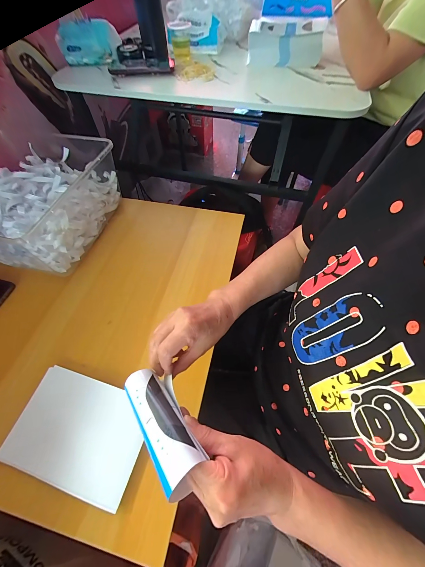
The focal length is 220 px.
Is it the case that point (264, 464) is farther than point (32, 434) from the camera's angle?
No

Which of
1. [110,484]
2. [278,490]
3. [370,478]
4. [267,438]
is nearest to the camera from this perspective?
[370,478]

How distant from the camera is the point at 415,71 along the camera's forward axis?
1.769 feet

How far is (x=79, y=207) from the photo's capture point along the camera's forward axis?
0.446m

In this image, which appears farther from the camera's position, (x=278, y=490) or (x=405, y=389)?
(x=278, y=490)

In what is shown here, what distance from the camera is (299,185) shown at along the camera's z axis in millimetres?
1615

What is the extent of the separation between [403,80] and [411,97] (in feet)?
0.199

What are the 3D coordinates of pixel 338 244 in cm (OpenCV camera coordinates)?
(13.3, -4.1, 23.4)

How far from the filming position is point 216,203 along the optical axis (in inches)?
28.81

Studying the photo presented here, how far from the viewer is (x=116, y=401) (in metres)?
0.327

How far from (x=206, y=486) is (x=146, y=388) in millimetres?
107

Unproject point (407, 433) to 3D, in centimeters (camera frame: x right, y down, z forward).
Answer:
(14.0, 10.8, 16.0)

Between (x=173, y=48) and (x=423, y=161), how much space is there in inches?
29.33

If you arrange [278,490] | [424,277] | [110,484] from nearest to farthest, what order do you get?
1. [424,277]
2. [278,490]
3. [110,484]

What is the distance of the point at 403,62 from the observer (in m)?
0.482

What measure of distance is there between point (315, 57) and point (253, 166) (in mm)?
353

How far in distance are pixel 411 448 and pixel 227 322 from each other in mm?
206

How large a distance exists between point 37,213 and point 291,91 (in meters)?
0.663

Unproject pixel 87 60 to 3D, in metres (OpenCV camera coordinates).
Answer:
(-0.320, -0.572, 0.569)

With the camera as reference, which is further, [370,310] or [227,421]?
[227,421]

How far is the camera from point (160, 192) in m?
1.233

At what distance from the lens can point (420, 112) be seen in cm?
17.3

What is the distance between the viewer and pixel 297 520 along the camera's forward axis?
213 millimetres
